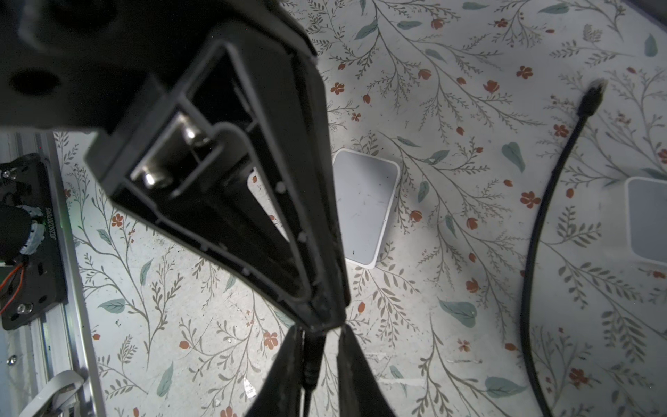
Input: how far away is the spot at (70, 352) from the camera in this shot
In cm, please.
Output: approx. 25.4 centimeters
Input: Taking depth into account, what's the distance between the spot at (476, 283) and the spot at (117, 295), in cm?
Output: approx. 37.8 centimeters
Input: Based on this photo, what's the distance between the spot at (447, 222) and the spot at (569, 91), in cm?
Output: approx. 19.3 centimeters
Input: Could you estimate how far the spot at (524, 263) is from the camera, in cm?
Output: approx. 21.8 centimeters
